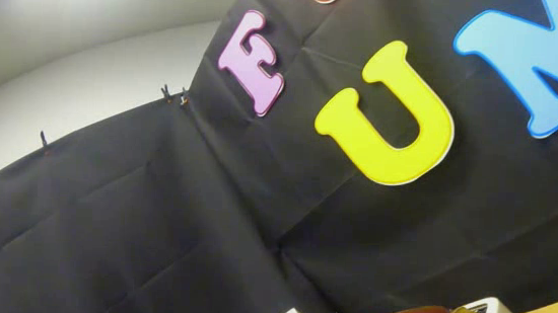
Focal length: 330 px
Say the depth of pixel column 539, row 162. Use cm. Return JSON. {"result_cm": 47.2}
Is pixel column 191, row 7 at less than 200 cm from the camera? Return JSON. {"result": false}
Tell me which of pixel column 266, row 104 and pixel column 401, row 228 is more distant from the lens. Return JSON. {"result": "pixel column 266, row 104"}
